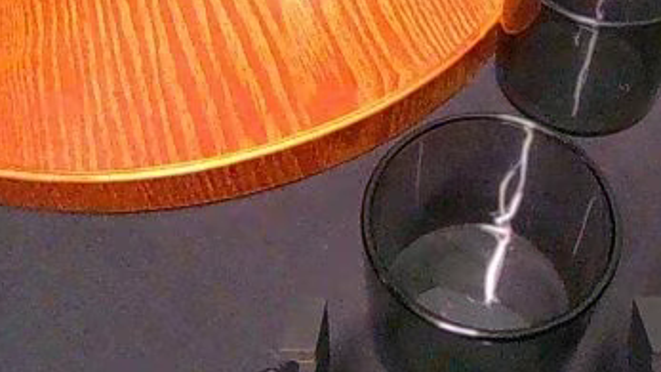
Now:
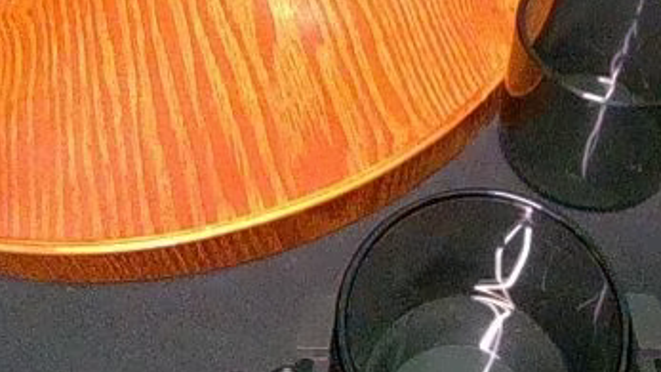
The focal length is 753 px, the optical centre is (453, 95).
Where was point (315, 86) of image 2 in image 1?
[322, 34]
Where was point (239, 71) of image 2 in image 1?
[249, 23]
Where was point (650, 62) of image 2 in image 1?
[632, 0]
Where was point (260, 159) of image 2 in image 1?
[275, 99]
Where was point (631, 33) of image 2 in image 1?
out of view
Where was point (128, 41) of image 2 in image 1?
out of view
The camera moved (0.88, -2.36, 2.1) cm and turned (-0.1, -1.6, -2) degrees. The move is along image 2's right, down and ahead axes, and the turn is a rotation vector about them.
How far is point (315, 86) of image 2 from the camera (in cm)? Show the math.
Same point in image 1: (322, 34)
Lens distortion: small
Corrected for the turn = (322, 34) rotated by (0.1, 1.6, 2) degrees = (346, 29)
Shift in y = 29 - 86 = -57 px
Pixels from centre = 29 - 95 = -66 px
Depth = (focal length * move down - pixels from centre * move ahead) / shift = (753 * (-2.36) - (-66) * 2.1) / (-57) = (-1777.08 - (-138.6)) / (-57) = -1638.48 / (-57) = 28.7 cm
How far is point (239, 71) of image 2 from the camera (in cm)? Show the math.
Same point in image 1: (249, 23)
Lens distortion: small
Corrected for the turn = (249, 23) rotated by (0.1, 1.6, 2) degrees = (274, 16)
Shift in y = 16 - 71 = -55 px
Pixels from centre = 16 - 95 = -79 px
Depth = (focal length * move down - pixels from centre * move ahead) / shift = (753 * (-2.36) - (-79) * 2.1) / (-55) = (-1777.08 - (-165.9)) / (-55) = -1611.18 / (-55) = 29.3 cm
